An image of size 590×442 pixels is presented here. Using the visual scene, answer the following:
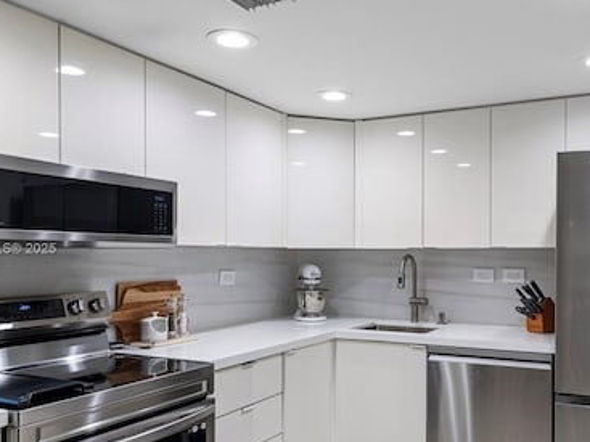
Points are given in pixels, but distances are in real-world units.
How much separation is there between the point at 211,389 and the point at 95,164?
1.01 m

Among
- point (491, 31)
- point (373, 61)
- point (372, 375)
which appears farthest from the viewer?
point (372, 375)

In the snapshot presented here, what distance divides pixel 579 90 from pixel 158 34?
6.81 ft

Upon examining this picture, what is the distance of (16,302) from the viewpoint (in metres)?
2.27

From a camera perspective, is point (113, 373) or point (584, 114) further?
point (584, 114)

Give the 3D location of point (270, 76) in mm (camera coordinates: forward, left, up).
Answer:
(2761, 106, 703)

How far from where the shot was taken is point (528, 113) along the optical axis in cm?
297

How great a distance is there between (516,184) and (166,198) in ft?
6.14

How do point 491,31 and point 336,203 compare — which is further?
point 336,203

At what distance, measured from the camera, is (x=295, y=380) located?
9.26ft

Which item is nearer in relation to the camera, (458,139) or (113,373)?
(113,373)

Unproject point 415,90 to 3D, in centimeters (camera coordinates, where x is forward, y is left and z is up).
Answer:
(291, -65, 69)

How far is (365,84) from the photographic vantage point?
2831mm

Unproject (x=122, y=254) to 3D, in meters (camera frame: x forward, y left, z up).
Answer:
(2.76, 0.81, -0.17)

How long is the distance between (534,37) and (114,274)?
2.13 metres

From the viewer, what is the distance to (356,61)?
2.51 meters

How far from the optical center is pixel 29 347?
228cm

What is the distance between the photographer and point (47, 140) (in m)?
2.14

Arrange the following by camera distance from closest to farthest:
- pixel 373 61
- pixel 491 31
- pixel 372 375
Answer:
pixel 491 31, pixel 373 61, pixel 372 375

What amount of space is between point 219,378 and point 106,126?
1132 mm

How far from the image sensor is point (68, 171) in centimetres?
207

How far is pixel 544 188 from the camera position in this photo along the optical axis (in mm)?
2903

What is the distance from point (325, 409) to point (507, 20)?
2175 millimetres
